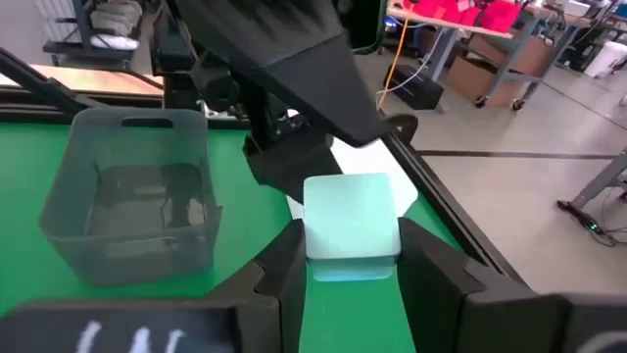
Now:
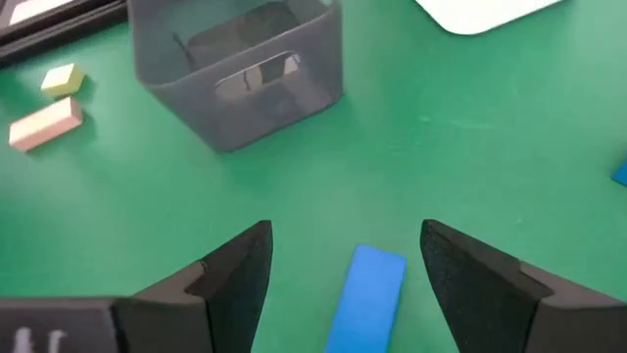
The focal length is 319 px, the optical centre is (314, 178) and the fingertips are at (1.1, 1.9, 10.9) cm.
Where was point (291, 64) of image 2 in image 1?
[173, 245]
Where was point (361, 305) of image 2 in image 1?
out of view
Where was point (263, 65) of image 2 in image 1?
[149, 241]
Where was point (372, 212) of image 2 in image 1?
out of view
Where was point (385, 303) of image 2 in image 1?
out of view
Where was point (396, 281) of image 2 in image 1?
out of view
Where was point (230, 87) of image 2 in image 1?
[116, 249]
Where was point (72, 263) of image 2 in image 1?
out of view
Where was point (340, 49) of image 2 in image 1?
[214, 241]
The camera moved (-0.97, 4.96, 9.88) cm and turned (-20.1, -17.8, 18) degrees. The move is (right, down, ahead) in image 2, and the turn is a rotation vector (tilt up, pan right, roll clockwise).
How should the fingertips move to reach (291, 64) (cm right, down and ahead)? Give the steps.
Match in image 1: (173, 245)
Lens distortion: small
Without the rotation = (173, 245) rotated by (20.1, 17.8, -18) degrees = (289, 154)
Parallax in y = 154 - 64 = 90 px
Pixels from centre = 154 - 178 = -24 px
Depth = (focal length * move down - pixels from centre * move ahead) / parallax = (319 * 4.96 - (-24) * 9.88) / 90 = (1582.24 - (-237.12)) / 90 = 1819.36 / 90 = 20.2 cm
Right of the camera = (x - centre x) * depth / focal length = (291 - 314) * 20.2 / 319 = -1.5 cm
Down from the camera = (y - centre y) * depth / focal length = (64 - 178) * 20.2 / 319 = -7.2 cm
Offset = (right, down, depth) - fingertips = (-1.5, -7.2, 20.2) - (1.1, 1.9, 10.9) = (-2.6, -9.1, 9.3) cm
If I closed now, would that point be between the fingertips? no
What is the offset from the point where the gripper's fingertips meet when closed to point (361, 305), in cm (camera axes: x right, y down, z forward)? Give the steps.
Match in image 1: out of view, so can't triangulate
Estimated depth ~ 16.4 cm
Right of the camera = (x - centre x) * depth / focal length = (361 - 314) * 16.4 / 319 = 2.4 cm
Down from the camera = (y - centre y) * depth / focal length = (305 - 178) * 16.4 / 319 = 6.5 cm
Offset = (right, down, depth) - fingertips = (2.4, 6.5, 16.4) - (1.1, 1.9, 10.9) = (1.3, 4.6, 5.5) cm
If I closed now, would that point be between the fingertips? no
